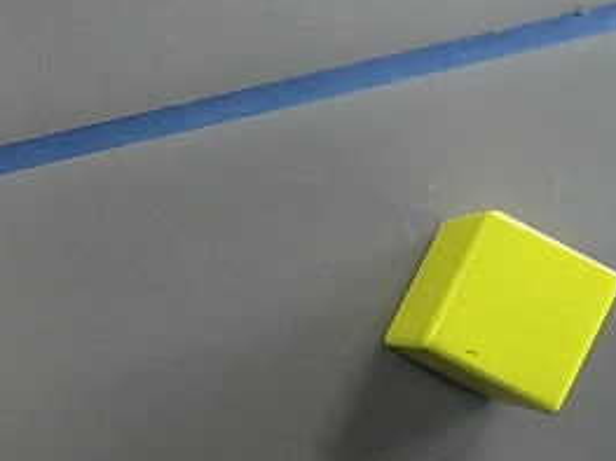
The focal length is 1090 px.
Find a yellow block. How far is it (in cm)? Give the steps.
Position in the image: (504, 310)
Edges: (419, 267), (587, 350)
Size in the image = sqrt((587 - 419)^2 + (350 - 267)^2) = 187 px
True size: about 6.2 cm
Depth = focal length * true size / size in the image = 1090 * 6.2 / 187 = 36.1 cm
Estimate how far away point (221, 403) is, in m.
0.386
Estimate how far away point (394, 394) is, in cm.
39.0
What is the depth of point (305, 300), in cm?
38.8
